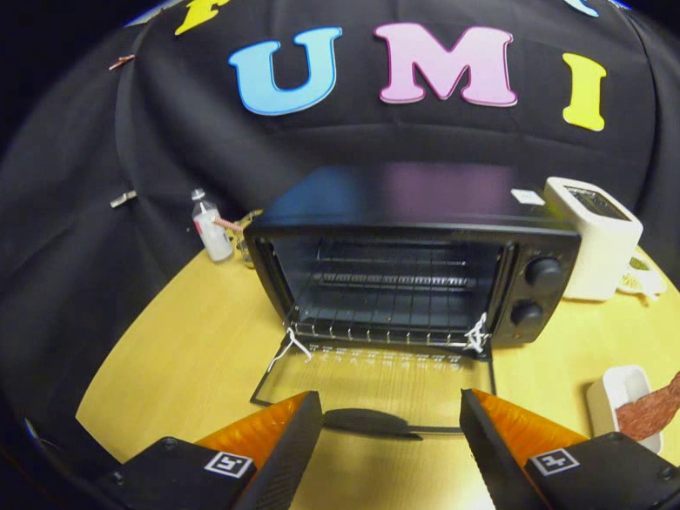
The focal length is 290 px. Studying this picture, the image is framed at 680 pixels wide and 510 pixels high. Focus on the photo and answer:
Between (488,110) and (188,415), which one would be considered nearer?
(188,415)

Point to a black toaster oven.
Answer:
(416,252)

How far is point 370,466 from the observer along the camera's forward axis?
0.199 metres

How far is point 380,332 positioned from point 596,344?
297mm

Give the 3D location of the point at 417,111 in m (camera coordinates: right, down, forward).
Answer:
(0.177, -0.429, 0.629)

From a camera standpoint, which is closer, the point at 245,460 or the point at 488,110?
the point at 245,460

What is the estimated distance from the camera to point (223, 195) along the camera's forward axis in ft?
2.795

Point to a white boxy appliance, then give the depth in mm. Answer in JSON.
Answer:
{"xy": [598, 236], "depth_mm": 268}

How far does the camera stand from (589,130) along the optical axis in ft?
1.632

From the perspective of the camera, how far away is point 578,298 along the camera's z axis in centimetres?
32.3

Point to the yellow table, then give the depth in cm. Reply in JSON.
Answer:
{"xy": [189, 350], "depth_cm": 39.5}

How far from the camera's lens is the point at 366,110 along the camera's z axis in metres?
0.655

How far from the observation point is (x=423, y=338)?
0.988 feet

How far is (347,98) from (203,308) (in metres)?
0.651

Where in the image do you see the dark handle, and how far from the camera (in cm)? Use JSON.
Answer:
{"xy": [371, 422], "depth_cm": 24.3}

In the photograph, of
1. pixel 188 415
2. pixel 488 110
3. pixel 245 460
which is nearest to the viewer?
pixel 245 460

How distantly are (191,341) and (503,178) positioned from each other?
551 mm

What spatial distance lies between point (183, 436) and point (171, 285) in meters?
0.426

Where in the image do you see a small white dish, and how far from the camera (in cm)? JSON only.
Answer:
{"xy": [612, 397], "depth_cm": 15.2}

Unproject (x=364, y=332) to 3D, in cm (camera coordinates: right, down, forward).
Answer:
(2.7, 10.5, 32.5)

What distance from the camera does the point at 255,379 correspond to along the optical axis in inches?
12.70

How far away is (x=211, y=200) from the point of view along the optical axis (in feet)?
2.835

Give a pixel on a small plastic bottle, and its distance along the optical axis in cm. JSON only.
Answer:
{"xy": [211, 229], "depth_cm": 56.9}
